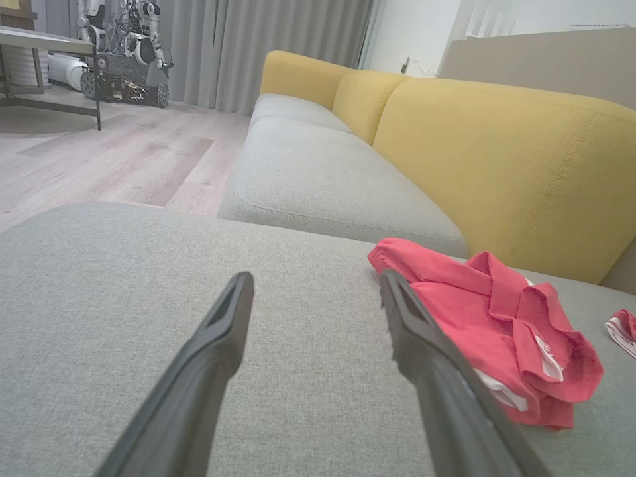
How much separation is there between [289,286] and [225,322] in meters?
0.256

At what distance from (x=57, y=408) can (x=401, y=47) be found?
2.699 m

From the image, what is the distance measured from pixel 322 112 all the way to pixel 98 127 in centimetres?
139.7

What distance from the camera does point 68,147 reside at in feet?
5.157

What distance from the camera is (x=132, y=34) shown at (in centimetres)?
277.9

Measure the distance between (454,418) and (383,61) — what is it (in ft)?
10.013

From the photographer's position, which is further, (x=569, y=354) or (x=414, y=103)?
(x=414, y=103)

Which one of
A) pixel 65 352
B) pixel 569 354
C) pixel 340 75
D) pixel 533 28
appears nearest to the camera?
pixel 65 352

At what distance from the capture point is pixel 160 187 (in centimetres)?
140.0

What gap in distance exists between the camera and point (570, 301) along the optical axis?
46.2 centimetres

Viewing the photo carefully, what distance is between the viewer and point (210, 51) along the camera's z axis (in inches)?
129.45

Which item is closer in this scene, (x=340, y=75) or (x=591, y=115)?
(x=591, y=115)

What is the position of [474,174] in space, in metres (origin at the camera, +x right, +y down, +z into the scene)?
(0.400, -0.163, 0.832)

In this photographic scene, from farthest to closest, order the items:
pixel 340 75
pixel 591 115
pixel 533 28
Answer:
pixel 340 75
pixel 533 28
pixel 591 115

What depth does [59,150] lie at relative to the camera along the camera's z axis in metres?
1.514

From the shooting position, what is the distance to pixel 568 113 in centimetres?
63.6

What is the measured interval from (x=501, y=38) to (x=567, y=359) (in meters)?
1.510

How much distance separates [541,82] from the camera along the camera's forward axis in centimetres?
108.1

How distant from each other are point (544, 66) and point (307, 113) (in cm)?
118.7

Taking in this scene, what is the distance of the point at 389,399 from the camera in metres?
0.241

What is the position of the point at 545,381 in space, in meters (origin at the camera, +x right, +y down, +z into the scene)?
(0.155, 0.097, 0.213)

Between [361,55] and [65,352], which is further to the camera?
[361,55]

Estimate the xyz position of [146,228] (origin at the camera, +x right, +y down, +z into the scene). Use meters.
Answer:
(-0.210, -0.012, 0.394)
